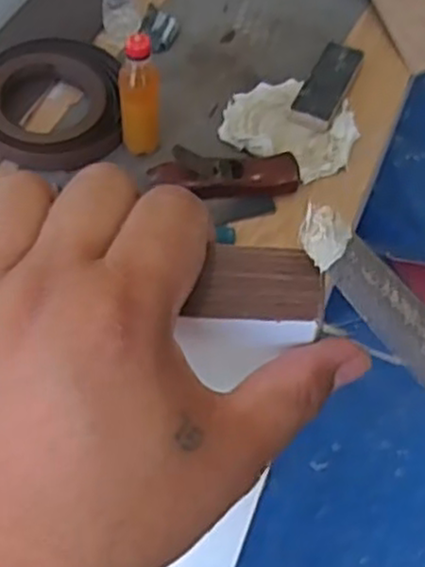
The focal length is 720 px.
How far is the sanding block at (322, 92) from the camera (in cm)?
102.8
